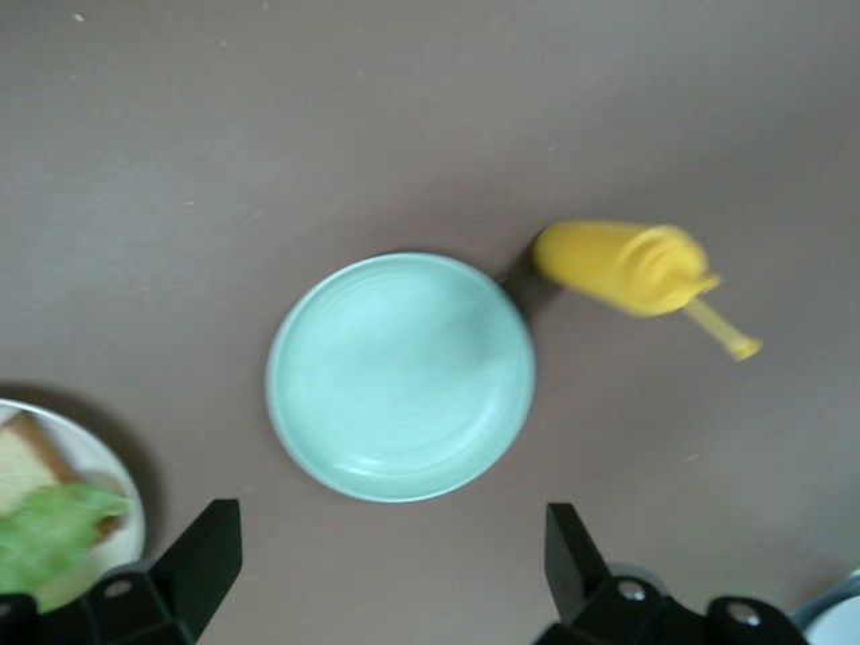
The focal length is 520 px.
- If a level laser beam moves upward across the image from its bottom, which of the leaf or the yellow squeeze bottle @ column 642, row 269 does it cross first?
- the leaf
- If objects are stored in an array ordered by image column, with index 0 at the left, which gets the last index: the yellow squeeze bottle @ column 642, row 269 or the leaf?
- the yellow squeeze bottle
- If a right-to-left scan line sweeps across the photo, does it pass the gripper after or before the leaf?
- before
